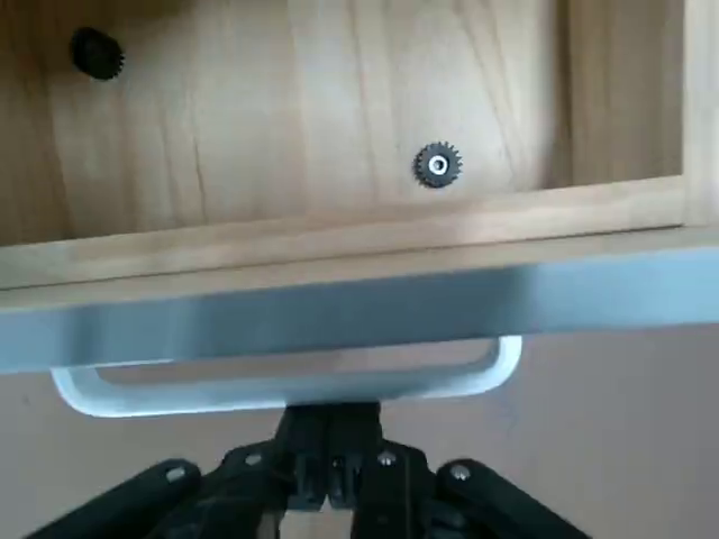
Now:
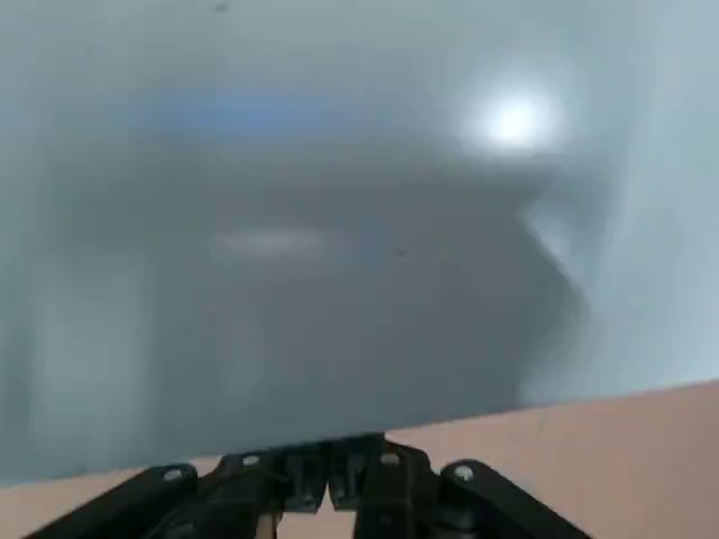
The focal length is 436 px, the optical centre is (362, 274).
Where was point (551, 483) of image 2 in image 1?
[542, 398]
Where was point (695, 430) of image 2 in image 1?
[699, 351]
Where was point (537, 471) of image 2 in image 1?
[529, 383]
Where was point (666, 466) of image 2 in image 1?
[665, 389]
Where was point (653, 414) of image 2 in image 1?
[656, 331]
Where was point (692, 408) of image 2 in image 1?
[698, 326]
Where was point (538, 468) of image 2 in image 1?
[531, 380]
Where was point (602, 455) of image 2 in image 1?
[599, 371]
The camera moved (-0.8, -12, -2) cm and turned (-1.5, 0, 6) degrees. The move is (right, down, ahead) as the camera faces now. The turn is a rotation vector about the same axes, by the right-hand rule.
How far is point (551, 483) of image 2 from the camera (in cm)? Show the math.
Match in image 1: (542, 398)
Lens distortion: small
Without the rotation = (542, 398) rotated by (1.5, 0, -6) degrees = (552, 366)
Disparity in y = 366 − 483 = -117 px
Pixels from centre = 366 − 274 = 92 px
Depth = (focal length × move down − pixels from centre × move ahead) / disparity = (436 × (-12) − 92 × (-2)) / (-117) = (-5232 − (-184)) / (-117) = -5048 / (-117) = 43.1 cm
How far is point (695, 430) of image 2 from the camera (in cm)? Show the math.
Match in image 1: (699, 351)
Lens distortion: small
Without the rotation = (699, 351) rotated by (1.5, 0, -6) degrees = (704, 304)
Disparity in y = 304 − 430 = -126 px
Pixels from centre = 304 − 274 = 30 px
Depth = (focal length × move down − pixels from centre × move ahead) / disparity = (436 × (-12) − 30 × (-2)) / (-126) = (-5232 − (-60)) / (-126) = -5172 / (-126) = 41.0 cm
